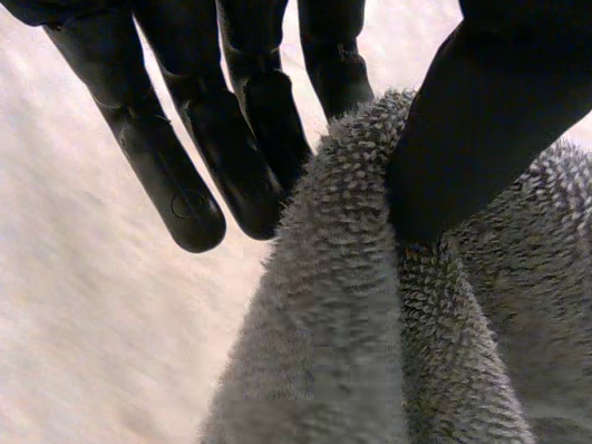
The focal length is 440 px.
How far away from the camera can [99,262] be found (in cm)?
62.4

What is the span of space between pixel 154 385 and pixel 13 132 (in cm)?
39.5

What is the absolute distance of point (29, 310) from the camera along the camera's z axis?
0.57m

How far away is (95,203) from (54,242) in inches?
2.99

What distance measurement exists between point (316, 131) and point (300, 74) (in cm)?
11.4

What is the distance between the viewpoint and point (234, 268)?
2.409 feet

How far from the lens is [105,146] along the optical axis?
652 millimetres

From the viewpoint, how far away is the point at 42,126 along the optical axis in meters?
0.61

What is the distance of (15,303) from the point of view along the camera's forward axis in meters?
0.56

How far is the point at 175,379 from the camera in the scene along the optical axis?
655 millimetres

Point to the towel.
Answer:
(404,396)

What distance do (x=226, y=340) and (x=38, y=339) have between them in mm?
264

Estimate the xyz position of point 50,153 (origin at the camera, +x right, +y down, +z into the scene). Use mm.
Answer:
(-333, -93, 612)

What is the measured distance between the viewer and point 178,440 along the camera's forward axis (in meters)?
0.64

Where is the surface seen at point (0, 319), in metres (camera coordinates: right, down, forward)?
(-0.368, 0.122, 0.552)
